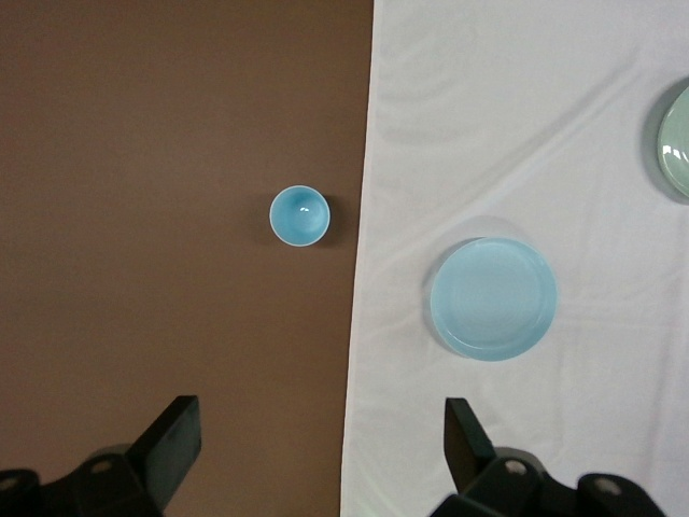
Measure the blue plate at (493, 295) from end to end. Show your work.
Real size ≈ 18.7 cm
Edges: (431, 299), (557, 299)
Size in the image = 557 - 431 = 126 px
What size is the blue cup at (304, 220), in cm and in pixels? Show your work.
Real size ≈ 8.6 cm
Edges: (278, 194), (321, 237)
Size in the image = sqrt((321 - 278)^2 + (237 - 194)^2) = 61 px
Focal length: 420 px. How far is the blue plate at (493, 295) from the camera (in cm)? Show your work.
Depth = focal length * real size / size in the image = 420 * 18.7 / 126 = 62.3 cm
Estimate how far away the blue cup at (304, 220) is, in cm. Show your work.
Depth = focal length * real size / size in the image = 420 * 8.6 / 61 = 59.2 cm
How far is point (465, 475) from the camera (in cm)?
12.2
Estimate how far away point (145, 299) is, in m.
0.63
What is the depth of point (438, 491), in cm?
66.6
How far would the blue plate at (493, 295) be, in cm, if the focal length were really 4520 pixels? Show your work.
Depth = focal length * real size / size in the image = 4520 * 18.7 / 126 = 670.8 cm
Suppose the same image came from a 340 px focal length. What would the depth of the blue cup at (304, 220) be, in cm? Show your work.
Depth = focal length * real size / size in the image = 340 * 8.6 / 61 = 47.9 cm
